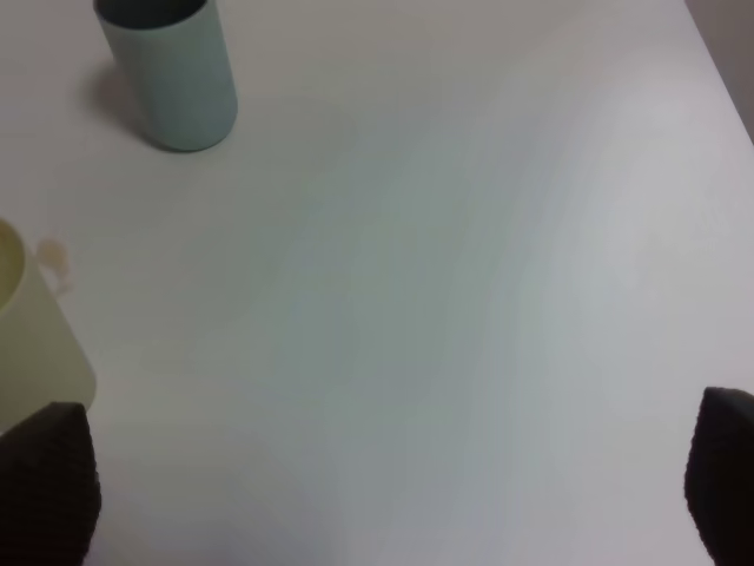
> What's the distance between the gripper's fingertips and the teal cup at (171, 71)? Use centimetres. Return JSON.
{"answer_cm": 34.7}
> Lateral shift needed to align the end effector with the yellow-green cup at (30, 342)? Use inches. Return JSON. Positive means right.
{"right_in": -5.7}
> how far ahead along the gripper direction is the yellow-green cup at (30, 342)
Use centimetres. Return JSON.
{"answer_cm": 16.2}
